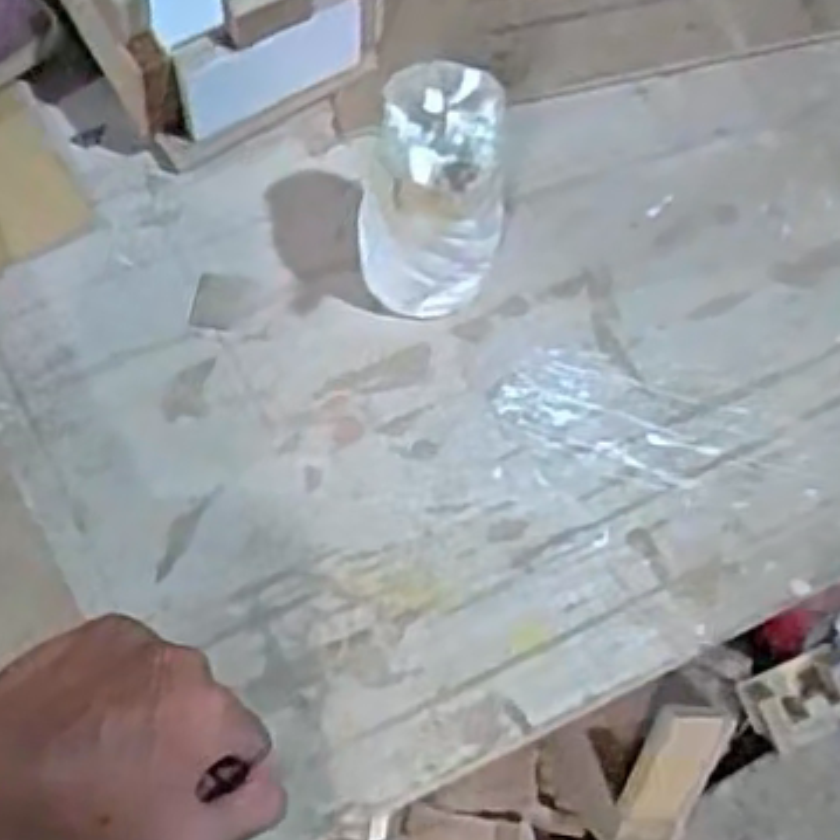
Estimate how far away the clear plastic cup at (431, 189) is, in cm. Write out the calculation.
Edge pixels: (432, 60), (432, 318)
True size ≈ 11.6 cm
Apparent size = 318 - 60 = 258 px
Focal length ≈ 1350 px
Depth = focal length · true size / apparent size = 1350 · 11.6 / 258 = 60.7 cm
